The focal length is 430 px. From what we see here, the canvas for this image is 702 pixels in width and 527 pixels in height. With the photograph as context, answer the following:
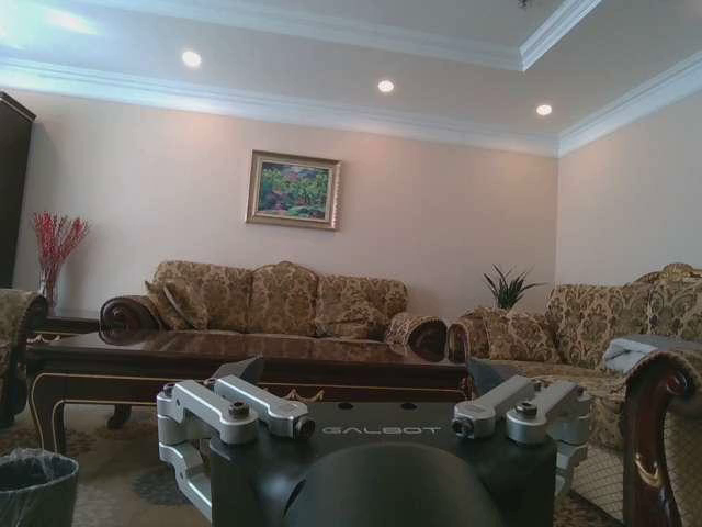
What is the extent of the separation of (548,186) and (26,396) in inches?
176.73

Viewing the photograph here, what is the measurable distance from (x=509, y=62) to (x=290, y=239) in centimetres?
224.8

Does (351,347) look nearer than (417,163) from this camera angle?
Yes

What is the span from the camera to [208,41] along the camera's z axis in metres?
3.117

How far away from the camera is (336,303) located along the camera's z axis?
348.7 centimetres

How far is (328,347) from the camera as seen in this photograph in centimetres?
215.0

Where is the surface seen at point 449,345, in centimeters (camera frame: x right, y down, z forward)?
(72.1, 54.4, 297.8)

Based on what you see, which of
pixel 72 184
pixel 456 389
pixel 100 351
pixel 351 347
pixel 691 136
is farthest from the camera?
pixel 72 184

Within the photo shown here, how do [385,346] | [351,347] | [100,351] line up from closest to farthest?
1. [100,351]
2. [351,347]
3. [385,346]

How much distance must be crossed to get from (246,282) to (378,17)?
218.4cm

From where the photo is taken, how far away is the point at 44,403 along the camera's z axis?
1557 mm

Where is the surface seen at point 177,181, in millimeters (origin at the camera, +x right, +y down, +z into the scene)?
(-1466, -744, 3733)

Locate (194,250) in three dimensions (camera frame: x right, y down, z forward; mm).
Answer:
(-1303, -139, 3715)

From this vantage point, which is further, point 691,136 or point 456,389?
point 691,136

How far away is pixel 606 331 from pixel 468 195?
80.93 inches

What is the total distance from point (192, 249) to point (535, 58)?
3.075 m

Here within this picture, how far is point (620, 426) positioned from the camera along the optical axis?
1.508 m

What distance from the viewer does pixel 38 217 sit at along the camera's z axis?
3.304 m

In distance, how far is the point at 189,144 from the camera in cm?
377.4

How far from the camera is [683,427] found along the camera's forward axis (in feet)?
4.345

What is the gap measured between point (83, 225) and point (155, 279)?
0.856 m

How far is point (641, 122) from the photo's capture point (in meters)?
3.346
